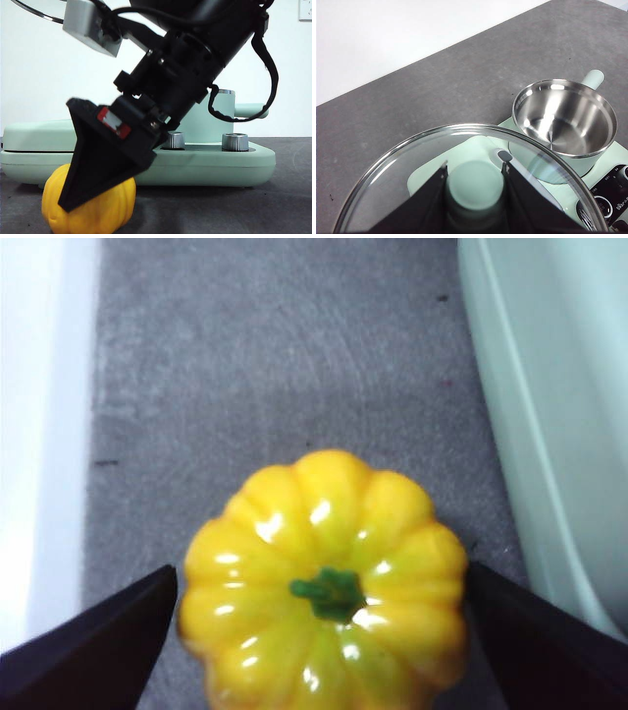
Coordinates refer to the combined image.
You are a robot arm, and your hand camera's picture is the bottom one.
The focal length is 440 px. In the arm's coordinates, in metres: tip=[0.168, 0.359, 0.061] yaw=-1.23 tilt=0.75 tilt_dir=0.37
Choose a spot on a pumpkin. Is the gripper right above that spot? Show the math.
Pumpkin: pixel (324, 582)
Where the gripper would land: (325, 578)
Offset right in the picture ≈ 0.000 m
Offset up in the picture ≈ -0.004 m
Picture right, in the arm's axes = (cos(yaw), sin(yaw)) = (cos(-1.23), sin(-1.23)) = (0.334, -0.942)
Picture up, in the arm's axes = (-sin(yaw), cos(yaw)) = (0.942, 0.334)
Move = offset right × picture right + offset up × picture up = 0.000 × (0.334, -0.942) + (-0.004) × (0.942, 0.334) = (-0.004, -0.001) m
New position = tip + move = (0.168, 0.359) + (-0.004, -0.001) = (0.164, 0.358) m
Length of the move = √((-0.004)² + (-0.001)²) = 0.004 m
Lined up (within 0.02 m)? 0.004 < 0.02, so yes
